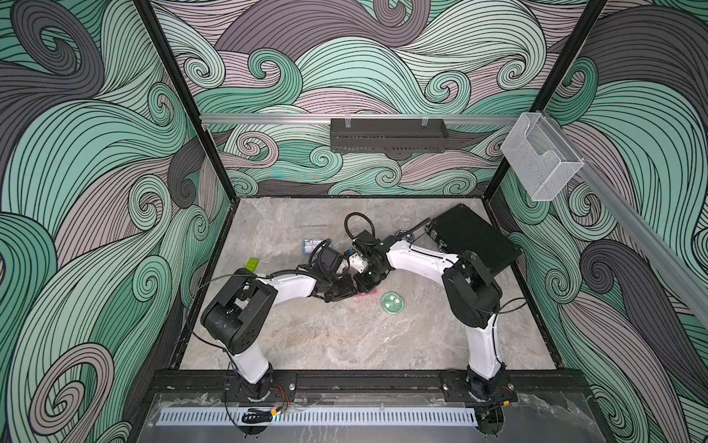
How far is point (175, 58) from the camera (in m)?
0.83
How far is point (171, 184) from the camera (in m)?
0.86
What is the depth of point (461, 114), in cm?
97.8
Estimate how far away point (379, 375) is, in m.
0.78
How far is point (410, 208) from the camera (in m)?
1.20
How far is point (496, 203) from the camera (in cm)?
121.9
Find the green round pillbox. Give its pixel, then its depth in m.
(392, 303), 0.899 m
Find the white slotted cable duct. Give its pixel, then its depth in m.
(440, 416), 0.710 m
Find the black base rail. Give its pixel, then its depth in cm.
(160, 382), 76.7 cm
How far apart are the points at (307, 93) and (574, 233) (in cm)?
96.0
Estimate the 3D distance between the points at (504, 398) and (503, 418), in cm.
4.7
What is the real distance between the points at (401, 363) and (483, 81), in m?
0.93
